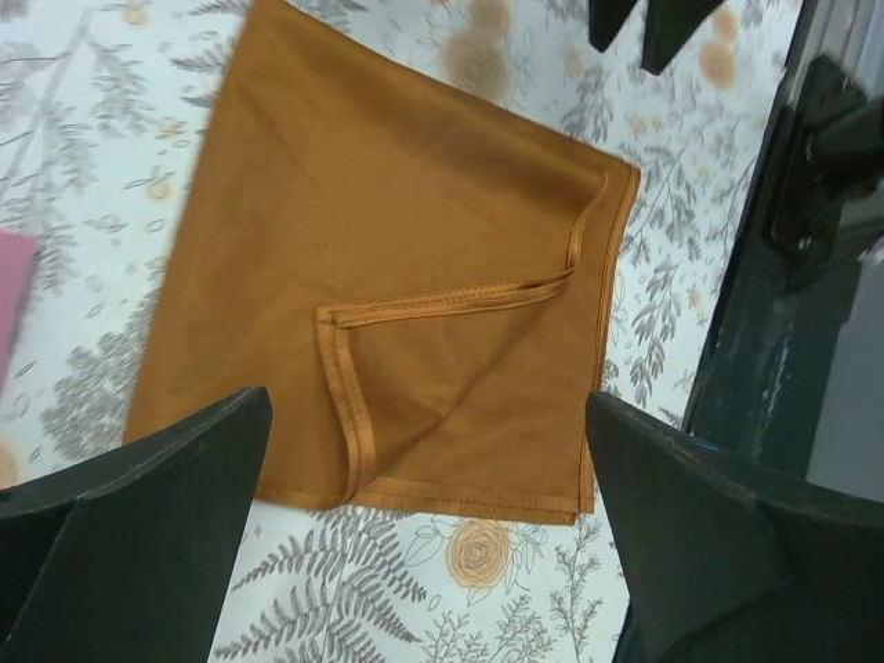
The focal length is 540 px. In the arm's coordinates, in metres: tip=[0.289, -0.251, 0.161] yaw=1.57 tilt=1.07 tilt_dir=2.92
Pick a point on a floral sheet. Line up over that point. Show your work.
Floral sheet: pixel (108, 86)
Where the gripper would land: (326, 409)
Error right in the picture ≈ -0.111 m
Error up in the picture ≈ 0.151 m
Picture right, in the arm's axes = (cos(yaw), sin(yaw)) = (cos(1.57), sin(1.57)) = (0.001, 1.000)
Picture up, in the arm's axes = (-sin(yaw), cos(yaw)) = (-1.000, 0.001)
Move = error right × picture right + error up × picture up = -0.111 × (0.001, 1.000) + 0.151 × (-1.000, 0.001) = (-0.151, -0.111) m
New position = tip + move = (0.289, -0.251) + (-0.151, -0.111) = (0.138, -0.362) m
Distance to move = √((-0.151)² + (-0.111)²) = 0.187 m
Lined up before moving (within 0.02 m)? 0.187 ≥ 0.02, so no
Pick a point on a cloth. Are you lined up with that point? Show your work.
Cloth: pixel (394, 256)
Where the gripper would land: (326, 409)
Error right in the picture ≈ 0.034 m
Error up in the picture ≈ 0.084 m
Picture right, in the arm's axes = (cos(yaw), sin(yaw)) = (cos(1.57), sin(1.57)) = (0.001, 1.000)
Picture up, in the arm's axes = (-sin(yaw), cos(yaw)) = (-1.000, 0.001)
Move = error right × picture right + error up × picture up = 0.034 × (0.001, 1.000) + 0.084 × (-1.000, 0.001) = (-0.084, 0.034) m
New position = tip + move = (0.289, -0.251) + (-0.084, 0.034) = (0.205, -0.217) m
Distance to move = √((-0.084)² + 0.034²) = 0.091 m
Lined up (within 0.02 m)? 0.091 ≥ 0.02, so no
